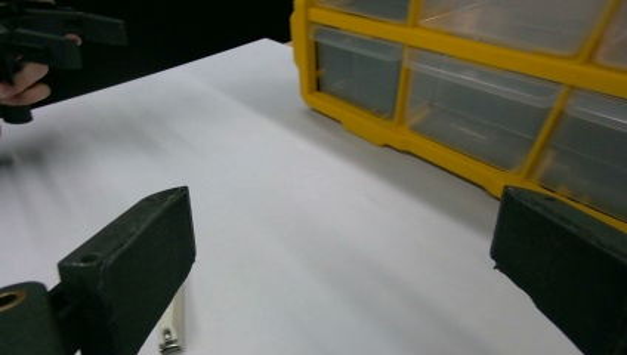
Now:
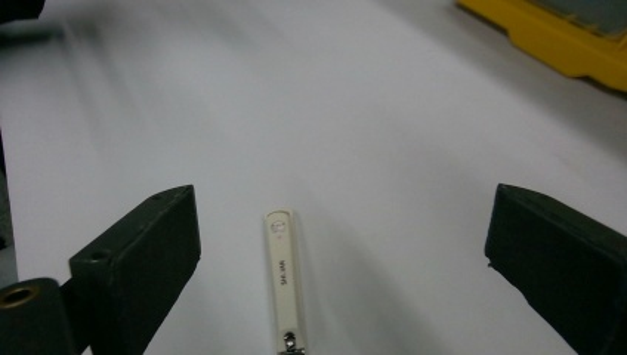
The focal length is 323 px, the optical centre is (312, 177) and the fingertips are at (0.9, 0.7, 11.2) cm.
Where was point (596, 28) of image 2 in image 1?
[385, 117]
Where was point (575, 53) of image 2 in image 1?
[376, 132]
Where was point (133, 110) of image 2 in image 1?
[67, 208]
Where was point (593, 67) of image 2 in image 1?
[387, 139]
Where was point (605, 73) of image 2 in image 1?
[393, 141]
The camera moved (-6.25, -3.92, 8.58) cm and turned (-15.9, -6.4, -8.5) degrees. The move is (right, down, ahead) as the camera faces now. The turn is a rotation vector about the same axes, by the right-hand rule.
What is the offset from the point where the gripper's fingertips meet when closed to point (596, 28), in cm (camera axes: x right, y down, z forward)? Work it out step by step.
Match in image 1: (385, 117)
Lens distortion: small
Without the rotation = (385, 117) rotated by (15.9, 6.4, 8.5) degrees = (450, 29)
Disparity in x = 450 − 596 = -146 px
Pixels from centre = 450 − 312 = 138 px
Depth = (focal length × move right − pixels from centre × move ahead) / disparity = (323 × (-6.25) − 138 × 8.58) / (-146) = (-2018.75 − 1184.04) / (-146) = -3202.79 / (-146) = 21.9 cm
Right of the camera ≈ 19.4 cm
Down from the camera ≈ -10.2 cm
From the fingertips = (right, down, depth) − fingertips = (19.4, -10.2, 21.9) − (0.9, 0.7, 11.2) = (18.5, -10.9, 10.7) cm
Between the fingers? no
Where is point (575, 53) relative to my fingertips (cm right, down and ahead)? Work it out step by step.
Match in image 1: (376, 132)
Lens distortion: small
Without the rotation = (376, 132) rotated by (15.9, 6.4, 8.5) degrees = (435, 46)
Disparity in x = 435 − 575 = -140 px
Pixels from centre = 435 − 312 = 123 px
Depth = (focal length × move right − pixels from centre × move ahead) / disparity = (323 × (-6.25) − 123 × 8.58) / (-140) = (-2018.75 − 1055.34) / (-140) = -3074.09 / (-140) = 22.0 cm
Right of the camera ≈ 18.1 cm
Down from the camera ≈ -8.5 cm
From the fingertips = (right, down, depth) − fingertips = (18.1, -8.5, 22.0) − (0.9, 0.7, 11.2) = (17.2, -9.2, 10.8) cm
Between the fingers? no
